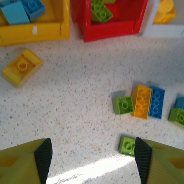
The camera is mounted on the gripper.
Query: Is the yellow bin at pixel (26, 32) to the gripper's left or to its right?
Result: left
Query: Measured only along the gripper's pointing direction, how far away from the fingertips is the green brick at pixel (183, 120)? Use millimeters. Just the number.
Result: 195
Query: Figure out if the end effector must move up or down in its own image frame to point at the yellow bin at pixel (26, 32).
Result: up
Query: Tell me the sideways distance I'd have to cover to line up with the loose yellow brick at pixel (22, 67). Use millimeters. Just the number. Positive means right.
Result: -114
